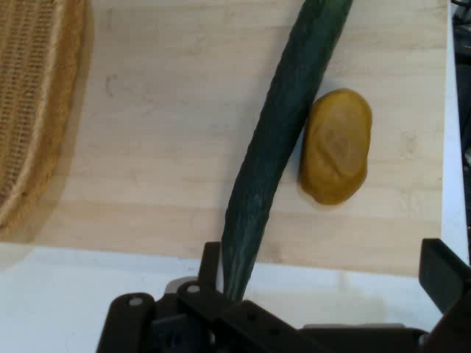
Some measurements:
Query: the yellow-brown vegetable @ (337, 134) how wide
Measure in inches. No need to be exact.
Result: 2 in.
Query: What's the distance from my viewpoint to the yellow-brown vegetable @ (337, 134)? Measure in inches. No need to be exact.
Result: 13 in.
Query: Along whichever side is longest, how long is the yellow-brown vegetable @ (337, 134)? Measure in inches. No need to be exact.
Result: 4 in.
